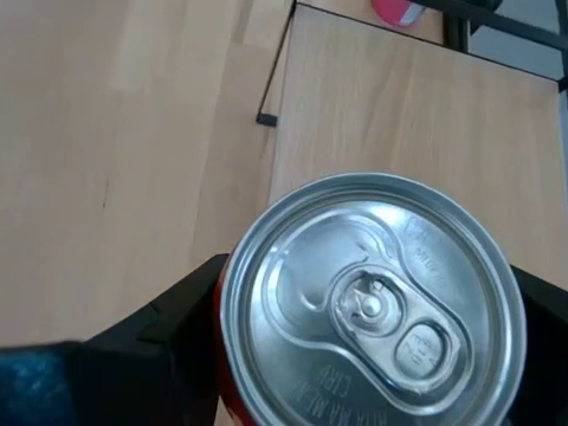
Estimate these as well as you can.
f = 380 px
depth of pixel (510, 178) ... 0.23 meters
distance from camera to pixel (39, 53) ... 0.33 meters
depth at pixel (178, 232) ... 0.32 meters
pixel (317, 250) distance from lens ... 0.08 meters
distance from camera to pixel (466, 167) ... 0.22 meters
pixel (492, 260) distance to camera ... 0.08 meters
